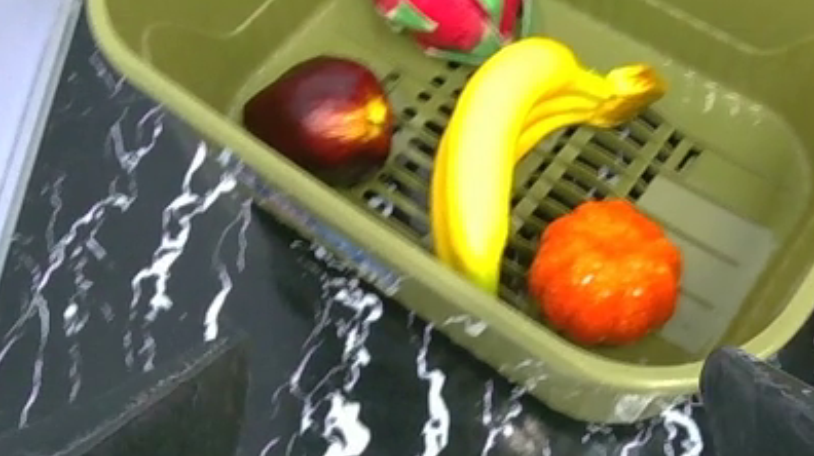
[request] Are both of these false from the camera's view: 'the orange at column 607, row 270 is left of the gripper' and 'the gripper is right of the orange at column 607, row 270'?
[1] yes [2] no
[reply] [1] yes
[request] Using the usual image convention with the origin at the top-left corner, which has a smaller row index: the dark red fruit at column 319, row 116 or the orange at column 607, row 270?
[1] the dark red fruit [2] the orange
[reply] [1] the dark red fruit
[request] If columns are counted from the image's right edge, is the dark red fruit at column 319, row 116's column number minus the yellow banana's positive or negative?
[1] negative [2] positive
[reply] [2] positive
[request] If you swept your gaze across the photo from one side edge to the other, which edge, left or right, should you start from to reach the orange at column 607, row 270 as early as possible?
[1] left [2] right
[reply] [2] right
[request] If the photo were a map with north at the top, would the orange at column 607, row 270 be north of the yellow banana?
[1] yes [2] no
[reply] [2] no
